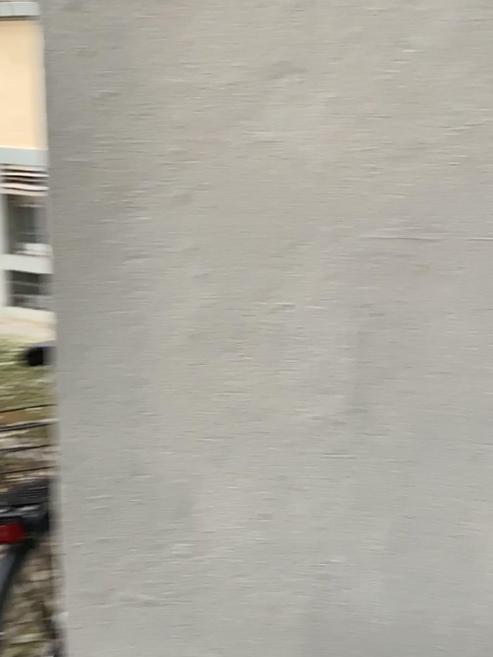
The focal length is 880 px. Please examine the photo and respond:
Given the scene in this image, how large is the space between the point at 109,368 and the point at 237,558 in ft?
1.28

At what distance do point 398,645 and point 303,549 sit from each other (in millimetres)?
237

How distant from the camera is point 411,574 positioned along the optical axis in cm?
146

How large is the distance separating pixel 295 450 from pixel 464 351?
315 mm

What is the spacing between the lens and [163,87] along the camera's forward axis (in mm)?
1318

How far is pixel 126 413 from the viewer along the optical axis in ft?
4.78

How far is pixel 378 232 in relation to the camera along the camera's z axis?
1330mm

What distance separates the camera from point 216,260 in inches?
54.1

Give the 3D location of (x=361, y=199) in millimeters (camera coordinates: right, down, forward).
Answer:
(172, -194, 1322)

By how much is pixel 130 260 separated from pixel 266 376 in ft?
0.93

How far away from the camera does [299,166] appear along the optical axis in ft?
4.33

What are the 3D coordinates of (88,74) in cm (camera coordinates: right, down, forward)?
(-24, -38, 133)

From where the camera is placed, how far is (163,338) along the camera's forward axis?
4.65 feet

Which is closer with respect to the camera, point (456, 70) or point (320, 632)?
point (456, 70)

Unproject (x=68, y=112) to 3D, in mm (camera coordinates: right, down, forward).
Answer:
(-273, -332, 1363)

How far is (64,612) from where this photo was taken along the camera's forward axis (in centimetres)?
168

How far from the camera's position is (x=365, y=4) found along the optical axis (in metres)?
1.25

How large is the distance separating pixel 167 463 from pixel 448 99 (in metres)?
0.72

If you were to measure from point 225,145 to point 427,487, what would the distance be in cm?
63
